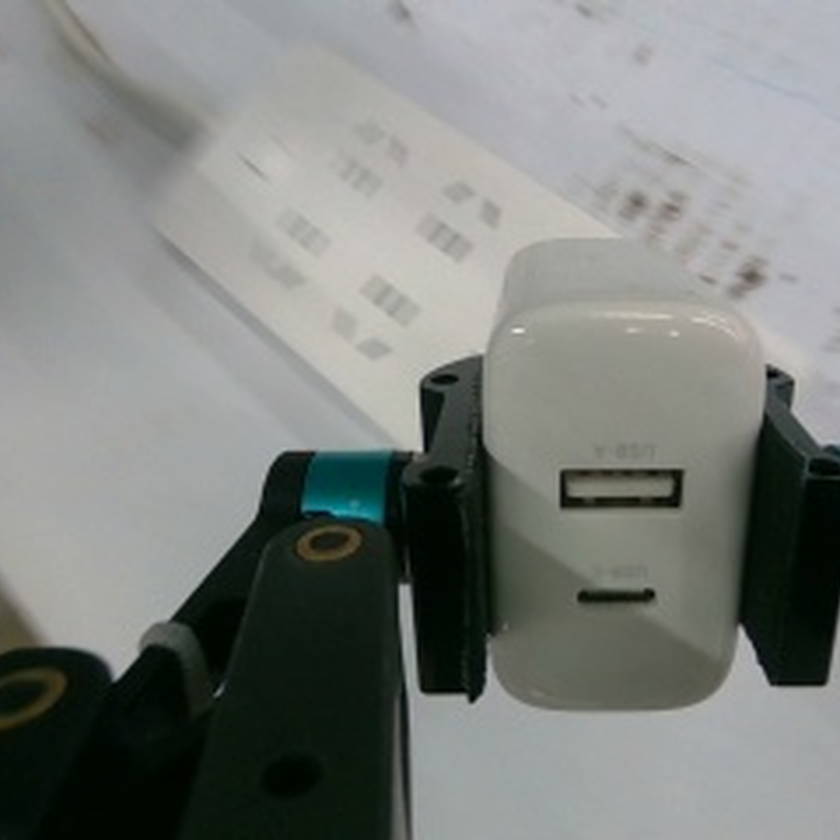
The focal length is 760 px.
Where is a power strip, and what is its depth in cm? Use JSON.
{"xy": [348, 215], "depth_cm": 24.1}
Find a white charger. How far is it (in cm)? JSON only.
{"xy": [624, 376], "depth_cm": 8.7}
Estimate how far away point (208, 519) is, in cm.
25.3
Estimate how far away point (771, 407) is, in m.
0.097
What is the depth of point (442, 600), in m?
0.082
